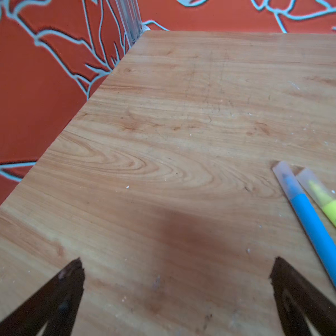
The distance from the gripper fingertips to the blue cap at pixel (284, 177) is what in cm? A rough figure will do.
About 15 cm
